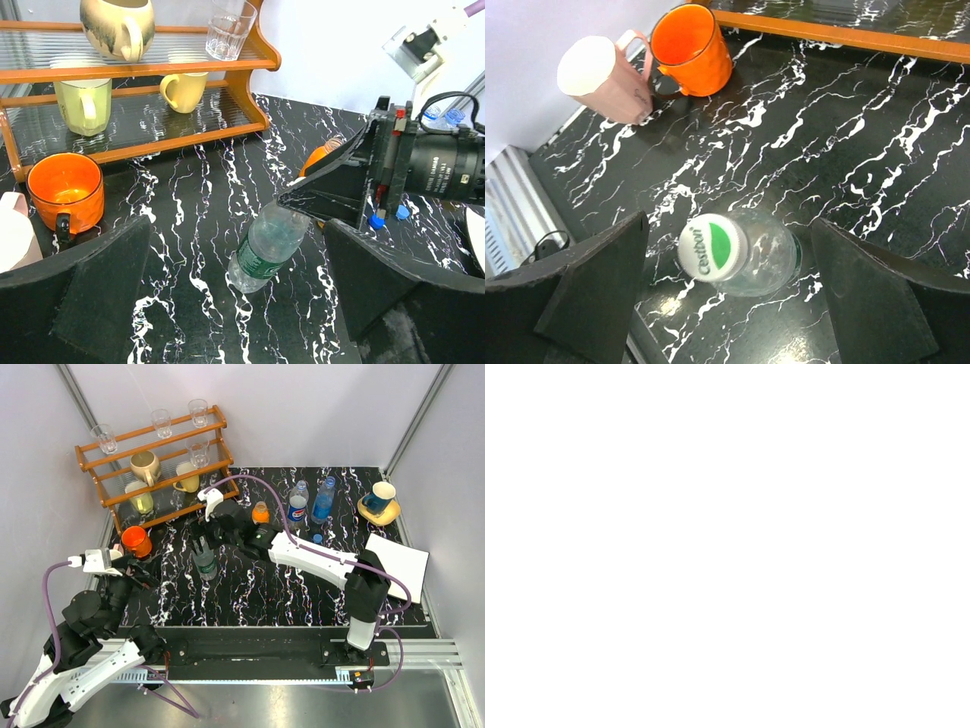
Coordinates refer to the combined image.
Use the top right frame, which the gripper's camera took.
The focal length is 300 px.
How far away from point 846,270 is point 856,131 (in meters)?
0.294

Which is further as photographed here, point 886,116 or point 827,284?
point 886,116

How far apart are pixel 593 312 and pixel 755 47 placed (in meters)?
0.418

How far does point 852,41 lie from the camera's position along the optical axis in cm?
36.5

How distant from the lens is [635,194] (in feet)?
1.406

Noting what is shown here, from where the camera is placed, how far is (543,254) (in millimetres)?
440

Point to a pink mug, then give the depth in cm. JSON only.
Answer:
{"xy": [607, 79], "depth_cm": 34.7}

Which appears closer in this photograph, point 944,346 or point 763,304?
point 944,346

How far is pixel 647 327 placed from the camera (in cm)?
37.9

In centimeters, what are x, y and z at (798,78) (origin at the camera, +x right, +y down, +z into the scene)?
(9.2, -14.3, 39.5)

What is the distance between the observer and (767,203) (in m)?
0.368

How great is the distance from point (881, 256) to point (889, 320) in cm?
2.2

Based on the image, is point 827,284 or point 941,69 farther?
point 941,69

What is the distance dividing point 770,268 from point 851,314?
89 millimetres

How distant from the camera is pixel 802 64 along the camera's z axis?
39.8 cm

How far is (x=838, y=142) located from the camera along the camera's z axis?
360 mm

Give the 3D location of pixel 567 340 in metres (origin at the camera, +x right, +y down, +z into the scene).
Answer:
(-0.043, 0.041, 0.077)

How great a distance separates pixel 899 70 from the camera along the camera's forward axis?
359 millimetres
